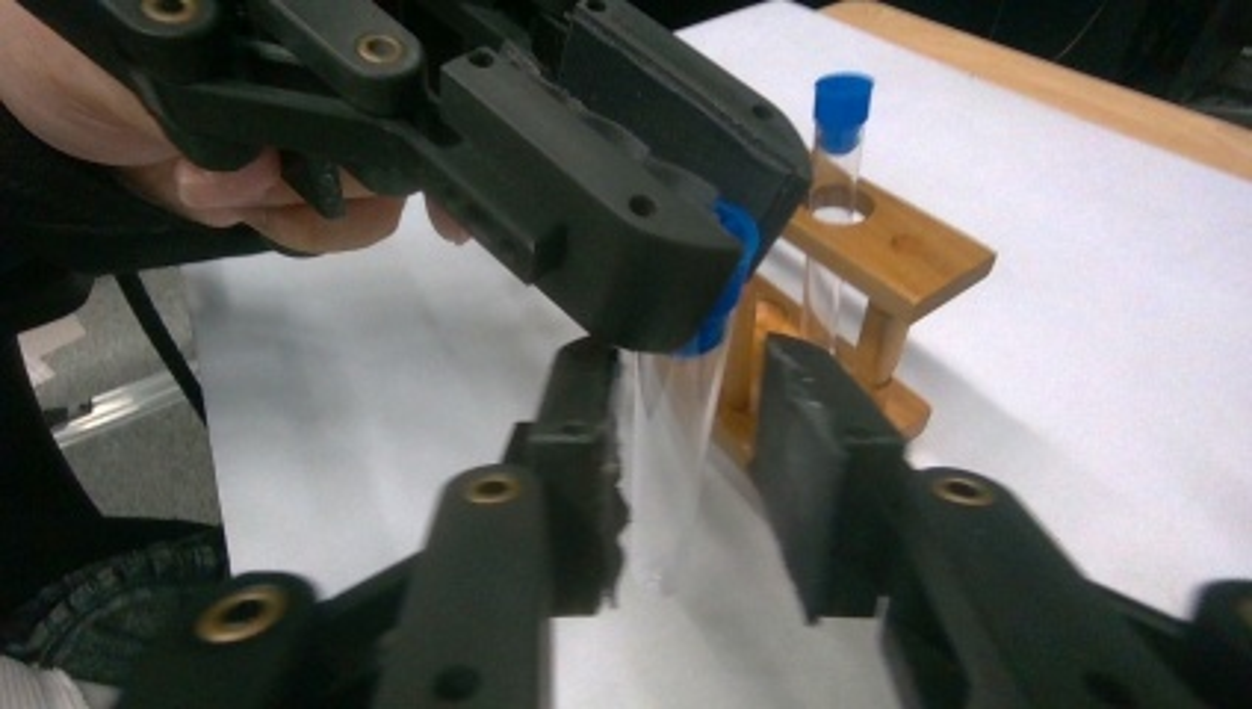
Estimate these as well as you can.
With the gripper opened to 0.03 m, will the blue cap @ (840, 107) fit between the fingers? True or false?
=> True
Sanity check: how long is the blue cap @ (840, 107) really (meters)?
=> Approximately 0.021 m
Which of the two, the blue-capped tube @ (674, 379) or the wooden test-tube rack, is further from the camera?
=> The wooden test-tube rack
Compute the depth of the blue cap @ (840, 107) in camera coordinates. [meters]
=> Approximately 0.182 m
